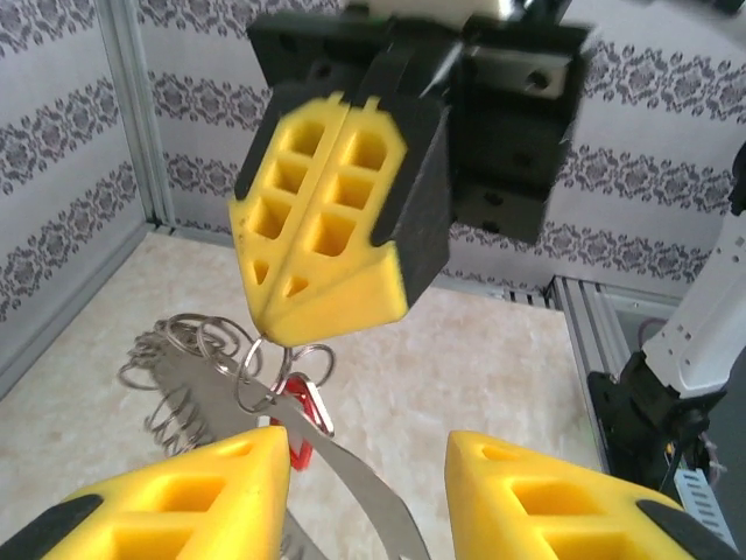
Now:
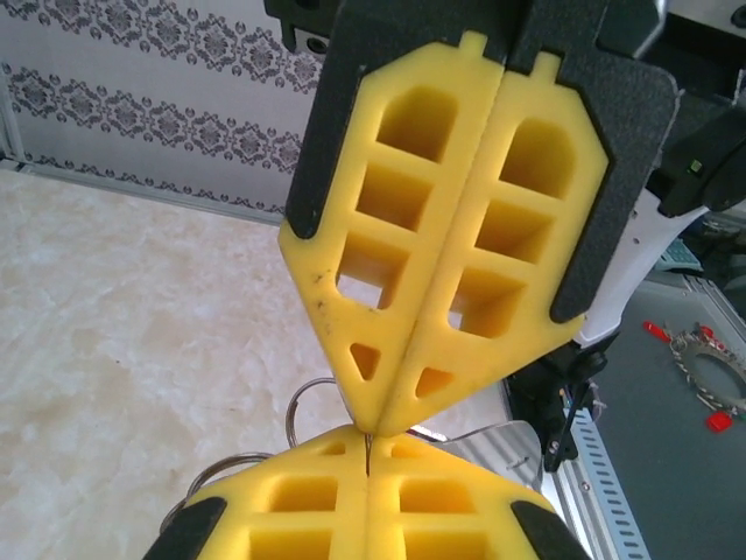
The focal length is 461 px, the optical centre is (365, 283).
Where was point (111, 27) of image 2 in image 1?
[241, 117]
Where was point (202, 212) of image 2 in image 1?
hidden
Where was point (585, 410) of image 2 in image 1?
[699, 471]
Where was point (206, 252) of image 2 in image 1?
hidden
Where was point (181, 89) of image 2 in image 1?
hidden
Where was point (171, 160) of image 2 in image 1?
hidden
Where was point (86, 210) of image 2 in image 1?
[219, 266]
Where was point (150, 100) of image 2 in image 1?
hidden
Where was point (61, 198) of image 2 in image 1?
[200, 257]
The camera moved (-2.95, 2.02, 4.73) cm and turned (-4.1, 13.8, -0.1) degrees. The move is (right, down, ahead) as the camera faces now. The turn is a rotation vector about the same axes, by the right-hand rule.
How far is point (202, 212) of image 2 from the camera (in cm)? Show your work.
Same point in image 1: hidden, so can't triangulate
Depth ≈ 66.8 cm
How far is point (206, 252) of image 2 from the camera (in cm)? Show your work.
Same point in image 1: hidden, so can't triangulate
Depth ≈ 61.3 cm
